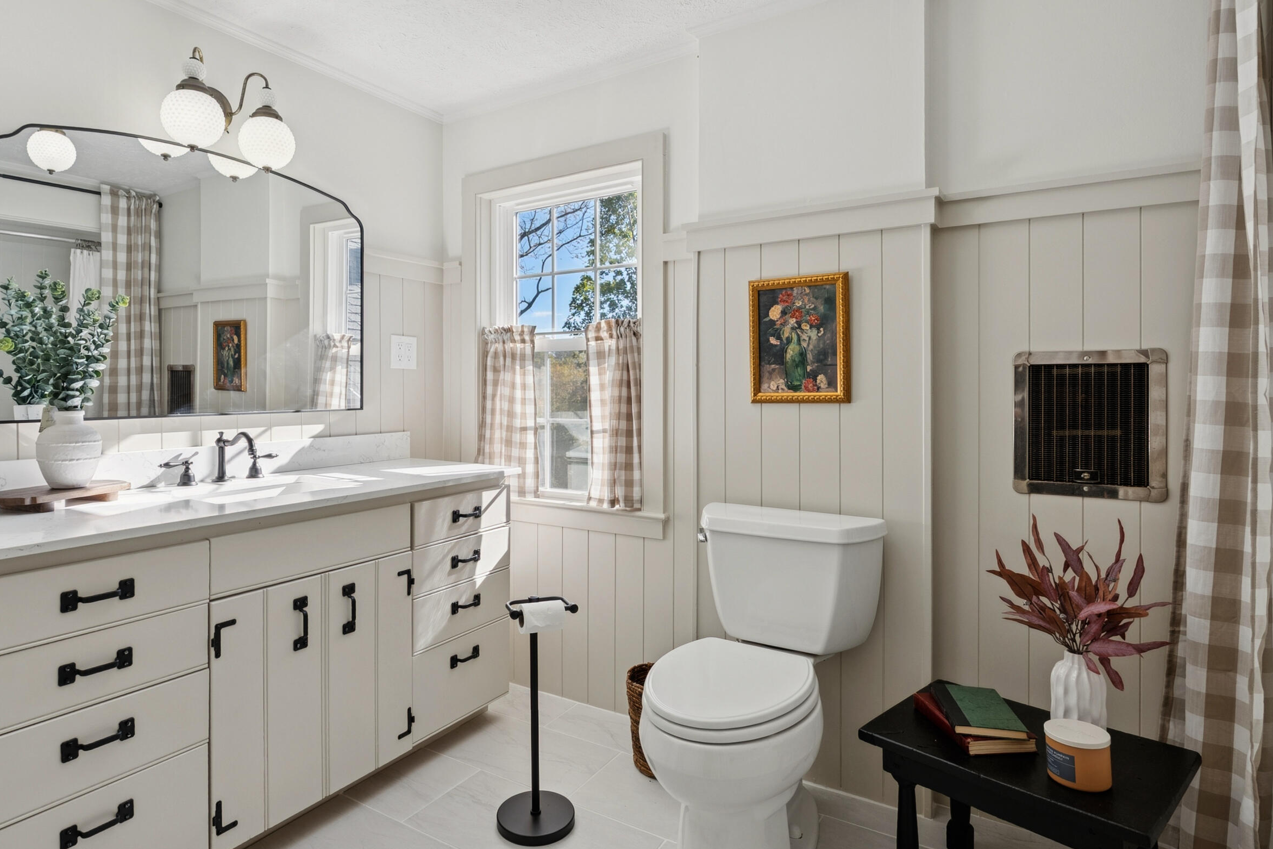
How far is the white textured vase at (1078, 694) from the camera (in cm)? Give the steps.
Edge pixels: (1078, 654), (1078, 720)
True span ≈ 13.8 cm
Span in the image = 720 - 654 = 66 px
Focal length ≈ 720 px
Depth = focal length * true span / span in the image = 720 * 13.8 / 66 = 150.5 cm
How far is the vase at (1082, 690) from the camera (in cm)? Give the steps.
Edge pixels: (1079, 655), (1079, 720)
True span ≈ 13.8 cm
Span in the image = 720 - 655 = 65 px
Depth = focal length * true span / span in the image = 720 * 13.8 / 65 = 152.9 cm
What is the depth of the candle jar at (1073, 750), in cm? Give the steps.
Edge pixels: (1077, 719), (1077, 790)
True span ≈ 13.5 cm
Span in the image = 790 - 719 = 71 px
Depth = focal length * true span / span in the image = 720 * 13.5 / 71 = 136.9 cm
